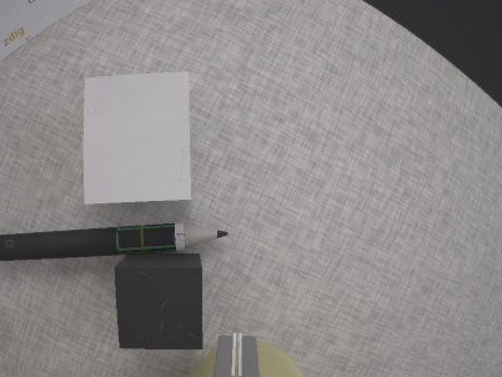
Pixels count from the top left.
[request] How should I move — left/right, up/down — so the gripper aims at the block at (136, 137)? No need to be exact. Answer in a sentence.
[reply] To face the block at (136, 137) head-on, the hand should translate 4 centimetres to the left and 7 centimetres up.
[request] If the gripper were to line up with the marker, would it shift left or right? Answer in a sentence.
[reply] Relative to the end effector, the marker falls on the left.
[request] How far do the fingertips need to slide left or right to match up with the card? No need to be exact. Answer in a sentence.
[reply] Laterally, the card lies away from the gripper tips by 14 centimetres to the left.
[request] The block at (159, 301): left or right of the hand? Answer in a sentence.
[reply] The side of the gripper that the block at (159, 301) is on is the left.
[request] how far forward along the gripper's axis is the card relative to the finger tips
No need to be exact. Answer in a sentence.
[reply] Moving straight along its axis, the tool tip reaches the level of the card after 11 centimetres.
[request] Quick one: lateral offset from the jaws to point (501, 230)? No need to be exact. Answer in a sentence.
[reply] The arm's lateral step to align the jaws with point (501, 230) is 21 centimetres to the right.
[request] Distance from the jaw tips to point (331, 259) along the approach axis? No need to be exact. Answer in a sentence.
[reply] Counting only the direction the gripper points, point (331, 259) is ahead of the jaw tips by 10 centimetres.
